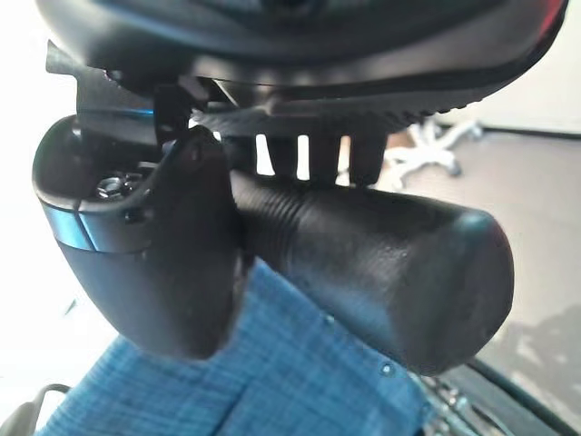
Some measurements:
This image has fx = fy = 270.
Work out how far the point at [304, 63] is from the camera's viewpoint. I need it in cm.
5.1

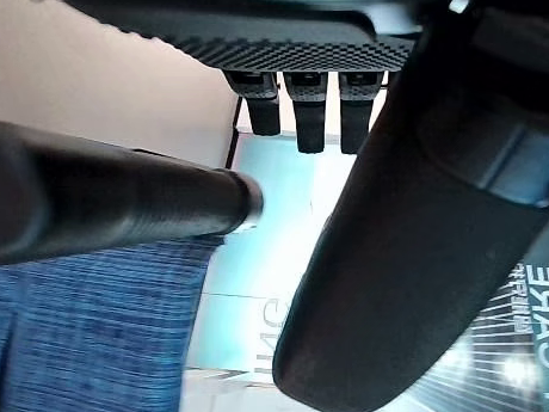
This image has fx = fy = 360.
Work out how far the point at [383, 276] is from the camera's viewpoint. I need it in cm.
6.4

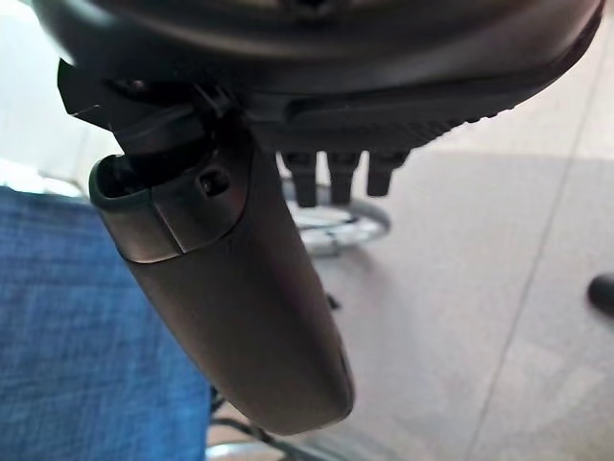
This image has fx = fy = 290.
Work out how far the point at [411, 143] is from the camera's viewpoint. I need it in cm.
7.5

